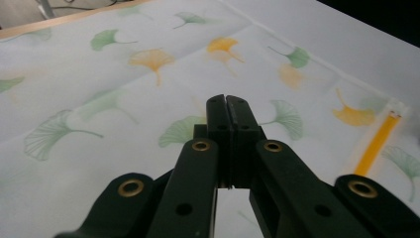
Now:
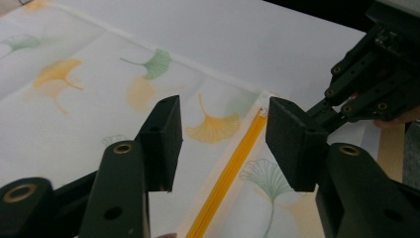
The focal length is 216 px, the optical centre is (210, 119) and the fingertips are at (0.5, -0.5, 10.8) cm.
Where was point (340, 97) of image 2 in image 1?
out of view
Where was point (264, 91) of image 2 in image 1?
[393, 99]
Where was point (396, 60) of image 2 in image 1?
out of view
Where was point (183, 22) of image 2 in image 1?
[312, 31]
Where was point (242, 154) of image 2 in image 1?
[380, 140]
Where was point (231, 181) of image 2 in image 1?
[375, 156]
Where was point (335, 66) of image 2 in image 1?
out of view
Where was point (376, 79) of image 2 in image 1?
out of view
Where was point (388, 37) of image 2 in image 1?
out of view
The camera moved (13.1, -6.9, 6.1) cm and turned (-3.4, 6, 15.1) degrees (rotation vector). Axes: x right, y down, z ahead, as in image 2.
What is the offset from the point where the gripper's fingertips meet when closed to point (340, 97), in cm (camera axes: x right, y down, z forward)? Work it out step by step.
Same point in image 1: out of view, so can't triangulate
Depth by eye ~ 18.3 cm
Right of the camera = (x - centre x) * depth / focal length = (340 - 210) * 18.3 / 216 = 11.0 cm
Down from the camera = (y - centre y) * depth / focal length = (97 - 119) * 18.3 / 216 = -1.9 cm
Offset = (right, down, depth) - fingertips = (11.0, -1.9, 18.3) - (0.5, -0.5, 10.8) = (10.5, -1.4, 7.5) cm
If I closed now, would that point be between the fingertips? no
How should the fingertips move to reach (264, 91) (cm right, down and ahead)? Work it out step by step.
Same point in image 1: (393, 99)
Lens distortion: small
With the camera's turn undone = (393, 99) rotated by (3.4, -6, -15.1) degrees = (347, 47)
Shift in x = 347 - 264 = 83 px
Pixels from centre = 347 - 210 = 137 px
Depth = (focal length * move right - pixels from centre * move ahead) / shift = (216 * 13.1 - 137 * 6.1) / 83 = (2829.6 - 835.7) / 83 = 1993.9 / 83 = 24.0 cm
Right of the camera = (x - centre x) * depth / focal length = (264 - 210) * 24.0 / 216 = 6.0 cm
Down from the camera = (y - centre y) * depth / focal length = (91 - 119) * 24.0 / 216 = -3.1 cm
Offset = (right, down, depth) - fingertips = (6.0, -3.1, 24.0) - (0.5, -0.5, 10.8) = (5.5, -2.6, 13.2) cm
If I closed now, would that point be between the fingertips? no
